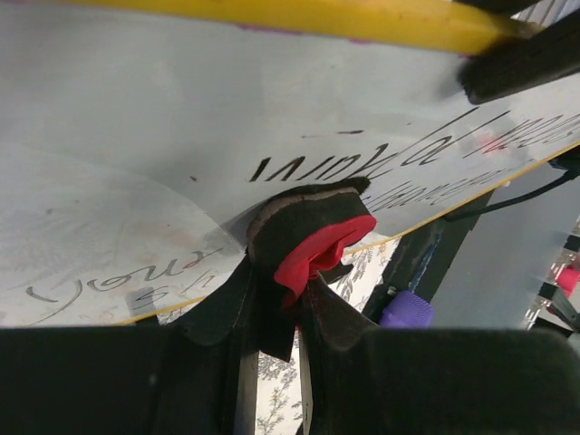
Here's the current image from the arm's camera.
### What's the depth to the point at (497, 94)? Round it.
The depth is 0.06 meters.

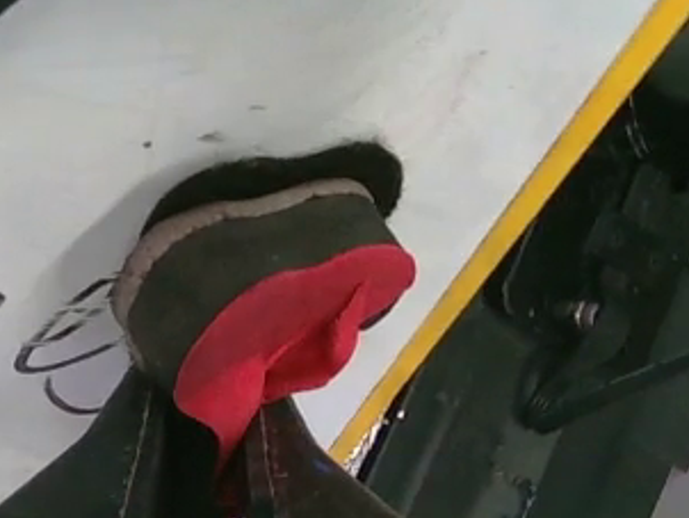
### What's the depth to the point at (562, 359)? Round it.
The depth is 0.32 meters.

